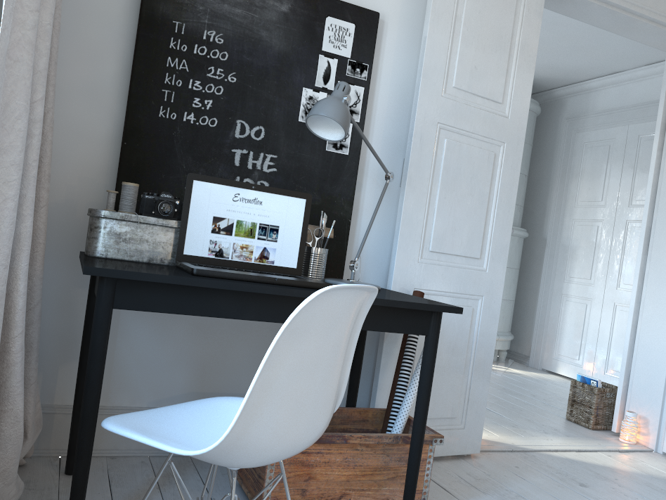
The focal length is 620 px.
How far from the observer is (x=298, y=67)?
252 centimetres

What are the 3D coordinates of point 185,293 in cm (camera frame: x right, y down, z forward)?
(-41, 12, 173)

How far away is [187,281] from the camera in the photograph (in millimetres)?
1680

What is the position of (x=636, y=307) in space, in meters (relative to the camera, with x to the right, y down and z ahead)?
(1.85, 0.35, 3.79)

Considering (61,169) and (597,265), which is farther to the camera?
(597,265)

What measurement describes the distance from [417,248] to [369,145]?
53 cm

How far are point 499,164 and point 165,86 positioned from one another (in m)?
1.52

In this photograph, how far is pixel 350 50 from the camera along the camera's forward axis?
2603 mm

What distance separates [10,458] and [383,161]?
1.81 meters

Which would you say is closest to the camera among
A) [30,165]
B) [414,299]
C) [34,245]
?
[30,165]

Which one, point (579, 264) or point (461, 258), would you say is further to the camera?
point (579, 264)

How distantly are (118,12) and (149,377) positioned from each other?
1.37m

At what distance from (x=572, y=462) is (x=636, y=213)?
9.57ft

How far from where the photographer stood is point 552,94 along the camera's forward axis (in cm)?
638

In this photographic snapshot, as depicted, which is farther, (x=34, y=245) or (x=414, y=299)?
(x=414, y=299)

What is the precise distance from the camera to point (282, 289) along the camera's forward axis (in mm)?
1786

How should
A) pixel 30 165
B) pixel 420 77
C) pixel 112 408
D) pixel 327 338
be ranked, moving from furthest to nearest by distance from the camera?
pixel 420 77, pixel 112 408, pixel 30 165, pixel 327 338

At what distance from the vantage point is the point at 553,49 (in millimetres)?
5268

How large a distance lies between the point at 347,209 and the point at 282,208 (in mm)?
516

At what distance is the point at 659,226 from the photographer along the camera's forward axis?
3703mm

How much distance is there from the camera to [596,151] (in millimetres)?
5774

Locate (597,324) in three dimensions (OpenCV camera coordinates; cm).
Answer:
(234, 66, 550)

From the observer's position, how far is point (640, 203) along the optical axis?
17.3ft
